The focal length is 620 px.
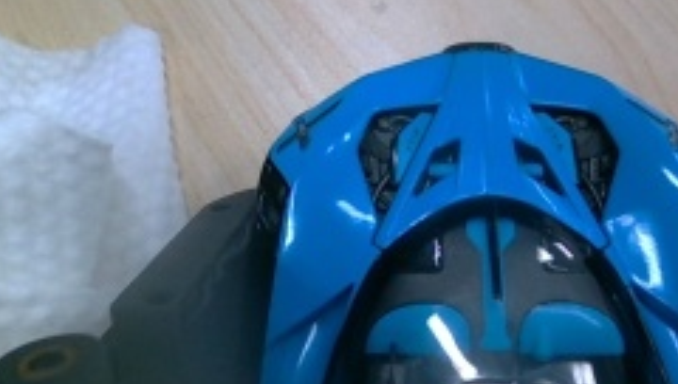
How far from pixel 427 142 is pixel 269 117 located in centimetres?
5.2

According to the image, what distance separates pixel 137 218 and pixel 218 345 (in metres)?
0.044

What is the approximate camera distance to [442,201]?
7.0 centimetres

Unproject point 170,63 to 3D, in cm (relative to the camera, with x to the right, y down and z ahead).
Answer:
(-3.3, -2.6, 12.8)

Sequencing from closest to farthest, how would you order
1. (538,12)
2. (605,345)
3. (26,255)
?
(605,345) < (26,255) < (538,12)

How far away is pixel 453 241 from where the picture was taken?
7.0cm

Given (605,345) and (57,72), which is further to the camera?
(57,72)

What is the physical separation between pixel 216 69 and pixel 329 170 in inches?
2.32

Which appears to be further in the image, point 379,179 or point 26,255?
point 26,255

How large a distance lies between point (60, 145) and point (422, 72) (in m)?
0.055

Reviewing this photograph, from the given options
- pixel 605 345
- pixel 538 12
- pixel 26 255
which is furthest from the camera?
pixel 538 12

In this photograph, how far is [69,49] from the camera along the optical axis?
5.23 inches

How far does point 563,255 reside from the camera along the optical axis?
6.7cm

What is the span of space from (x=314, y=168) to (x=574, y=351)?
37 mm

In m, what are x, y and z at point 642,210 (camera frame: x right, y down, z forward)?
(0.036, 0.002, 0.068)

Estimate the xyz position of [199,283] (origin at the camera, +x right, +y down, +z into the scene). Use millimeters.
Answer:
(-15, 10, 71)

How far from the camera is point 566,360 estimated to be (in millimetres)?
63

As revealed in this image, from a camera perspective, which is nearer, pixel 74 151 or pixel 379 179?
pixel 379 179

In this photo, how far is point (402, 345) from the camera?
0.066m

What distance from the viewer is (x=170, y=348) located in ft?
0.218

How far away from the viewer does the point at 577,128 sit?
0.250 ft

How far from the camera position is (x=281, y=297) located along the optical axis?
0.072 meters
